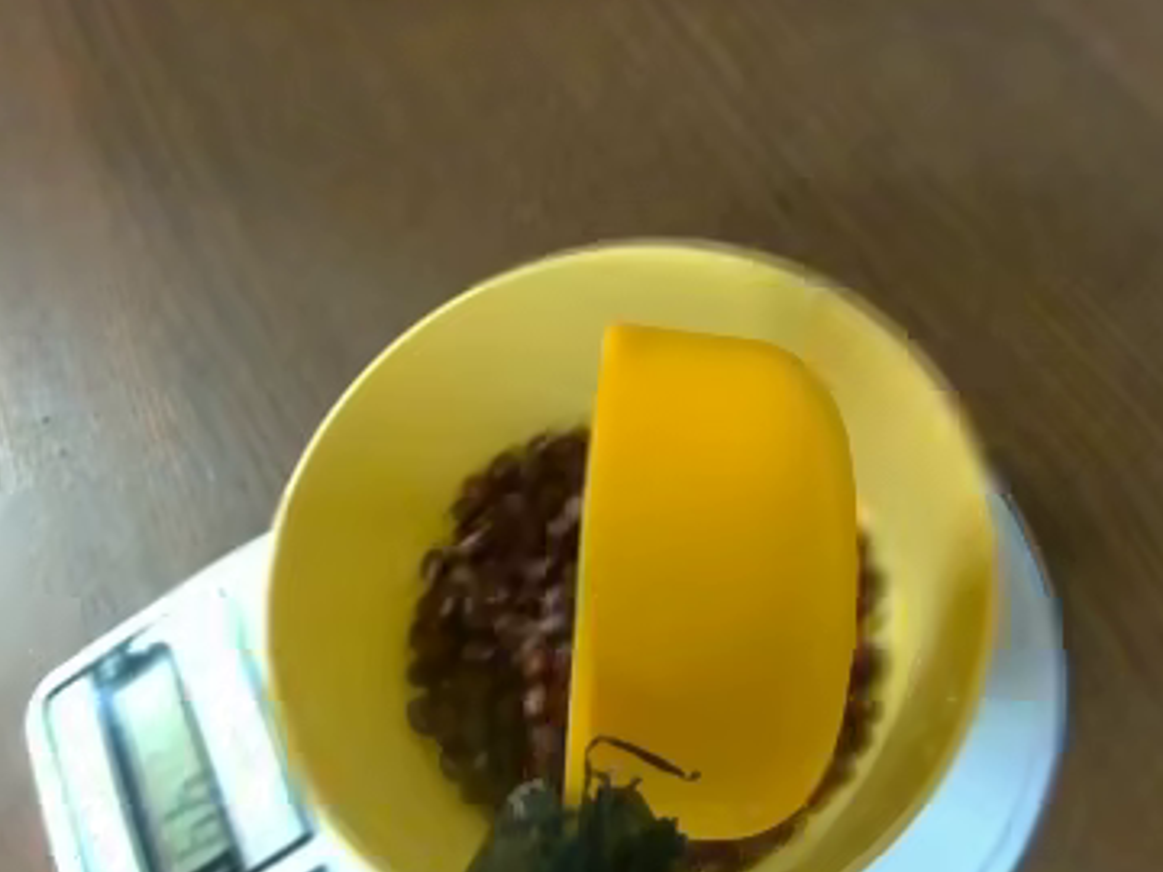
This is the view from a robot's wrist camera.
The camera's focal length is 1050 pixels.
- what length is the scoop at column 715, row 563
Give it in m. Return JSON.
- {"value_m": 0.061}
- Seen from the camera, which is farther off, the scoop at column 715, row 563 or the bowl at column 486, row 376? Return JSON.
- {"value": "bowl"}
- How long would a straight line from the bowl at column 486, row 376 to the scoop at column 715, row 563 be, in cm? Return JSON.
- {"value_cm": 9.7}
